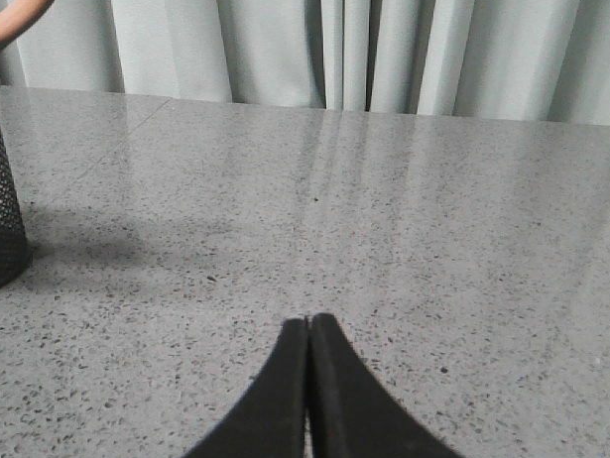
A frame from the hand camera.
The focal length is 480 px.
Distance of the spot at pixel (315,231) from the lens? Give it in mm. 318 mm.
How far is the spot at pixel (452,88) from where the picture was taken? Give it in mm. 602 mm.
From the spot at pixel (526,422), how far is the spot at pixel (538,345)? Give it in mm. 50 mm.
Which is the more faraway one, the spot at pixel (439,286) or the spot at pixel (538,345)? The spot at pixel (439,286).
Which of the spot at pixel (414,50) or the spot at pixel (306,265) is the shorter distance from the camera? The spot at pixel (306,265).
